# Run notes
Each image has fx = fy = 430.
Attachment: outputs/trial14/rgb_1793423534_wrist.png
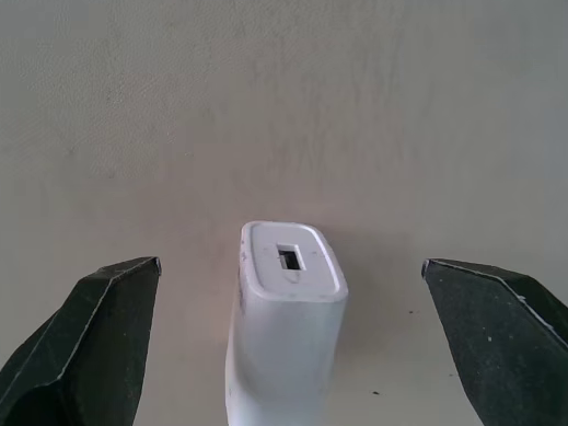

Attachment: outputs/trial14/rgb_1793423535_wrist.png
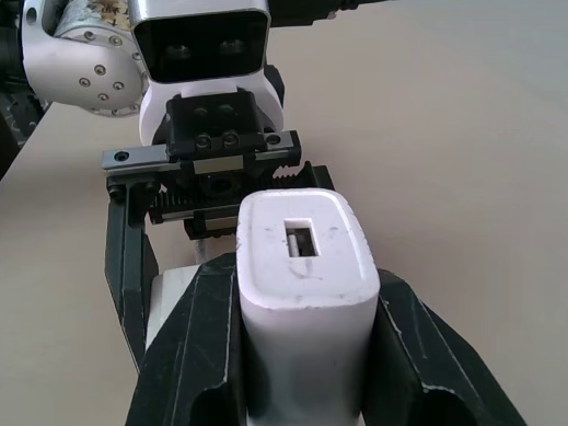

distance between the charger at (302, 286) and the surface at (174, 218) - 113 mm
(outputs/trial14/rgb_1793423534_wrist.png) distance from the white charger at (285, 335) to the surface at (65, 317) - 47 mm
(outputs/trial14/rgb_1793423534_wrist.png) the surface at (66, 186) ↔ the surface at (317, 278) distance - 74 mm
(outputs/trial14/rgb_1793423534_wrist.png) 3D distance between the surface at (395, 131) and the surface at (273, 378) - 74 mm
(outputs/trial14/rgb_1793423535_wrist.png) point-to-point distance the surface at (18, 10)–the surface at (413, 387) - 254 mm
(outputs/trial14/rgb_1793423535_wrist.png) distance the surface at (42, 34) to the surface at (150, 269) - 155 mm
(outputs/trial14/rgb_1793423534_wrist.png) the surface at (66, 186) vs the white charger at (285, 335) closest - The white charger at (285, 335)
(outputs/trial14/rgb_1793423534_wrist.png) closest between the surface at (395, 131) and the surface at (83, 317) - The surface at (83, 317)
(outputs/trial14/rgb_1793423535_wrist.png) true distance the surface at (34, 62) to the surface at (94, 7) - 43 mm
